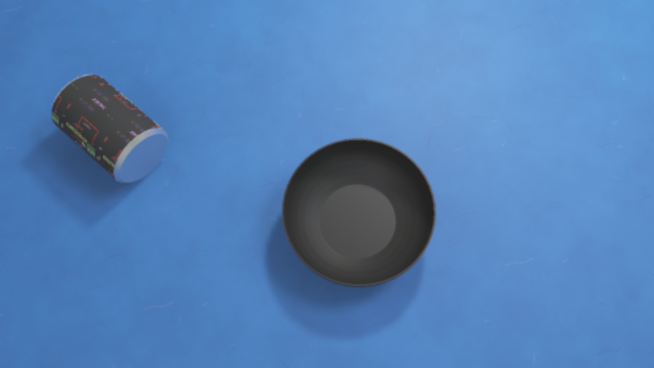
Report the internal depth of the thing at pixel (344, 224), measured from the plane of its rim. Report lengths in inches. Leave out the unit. 1.8
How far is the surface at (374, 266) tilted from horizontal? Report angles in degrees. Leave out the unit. 31
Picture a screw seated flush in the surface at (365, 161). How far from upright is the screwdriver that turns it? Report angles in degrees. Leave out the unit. 43
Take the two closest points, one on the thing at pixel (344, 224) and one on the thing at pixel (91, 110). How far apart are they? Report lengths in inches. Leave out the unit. 5.8
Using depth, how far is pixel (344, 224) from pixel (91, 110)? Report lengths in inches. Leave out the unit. 11.6
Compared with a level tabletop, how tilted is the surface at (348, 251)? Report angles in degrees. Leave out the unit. 2
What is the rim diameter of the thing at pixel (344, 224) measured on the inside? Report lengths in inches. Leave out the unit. 6.1
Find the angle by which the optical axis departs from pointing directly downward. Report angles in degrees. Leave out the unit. 19
